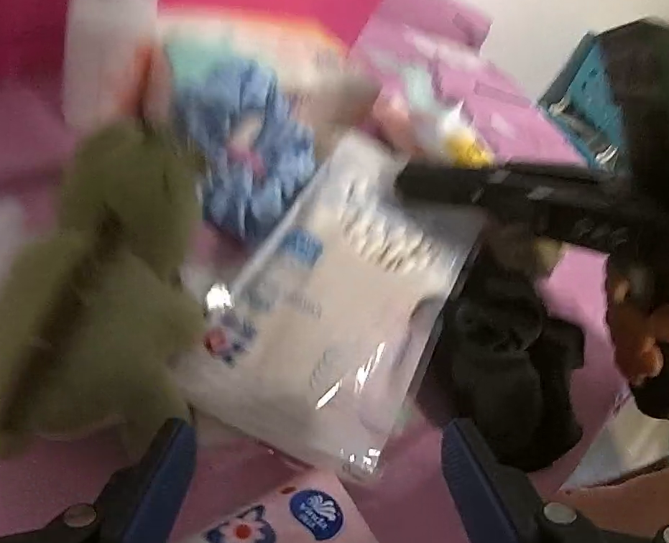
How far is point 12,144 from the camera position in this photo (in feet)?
0.58

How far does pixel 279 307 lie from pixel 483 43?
70.6 centimetres

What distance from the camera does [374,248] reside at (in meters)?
0.18

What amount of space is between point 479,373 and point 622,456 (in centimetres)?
165.0

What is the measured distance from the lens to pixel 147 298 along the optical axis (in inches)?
4.99

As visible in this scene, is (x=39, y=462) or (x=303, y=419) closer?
(x=39, y=462)

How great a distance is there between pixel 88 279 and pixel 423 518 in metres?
0.16

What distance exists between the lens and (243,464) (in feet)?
0.48

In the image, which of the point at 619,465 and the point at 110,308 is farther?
the point at 619,465

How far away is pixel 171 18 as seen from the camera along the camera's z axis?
7.95 inches

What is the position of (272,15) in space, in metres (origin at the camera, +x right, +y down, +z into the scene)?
(-0.039, -0.171, 0.257)

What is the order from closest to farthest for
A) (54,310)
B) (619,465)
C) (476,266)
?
(54,310), (476,266), (619,465)

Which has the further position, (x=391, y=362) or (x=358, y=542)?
(x=391, y=362)

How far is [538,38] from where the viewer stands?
27.48 inches

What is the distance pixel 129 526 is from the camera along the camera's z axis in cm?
6.3

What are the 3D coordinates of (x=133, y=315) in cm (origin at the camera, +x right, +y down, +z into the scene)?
(-5.9, 1.2, 12.0)

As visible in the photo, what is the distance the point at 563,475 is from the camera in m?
0.20

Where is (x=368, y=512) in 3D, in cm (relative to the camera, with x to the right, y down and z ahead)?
(1.4, 9.3, 15.4)

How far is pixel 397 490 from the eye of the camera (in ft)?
0.54

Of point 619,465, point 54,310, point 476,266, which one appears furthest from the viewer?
point 619,465

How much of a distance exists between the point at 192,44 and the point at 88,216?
0.378 feet

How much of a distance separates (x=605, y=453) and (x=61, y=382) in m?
1.69

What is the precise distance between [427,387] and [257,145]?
0.443 ft
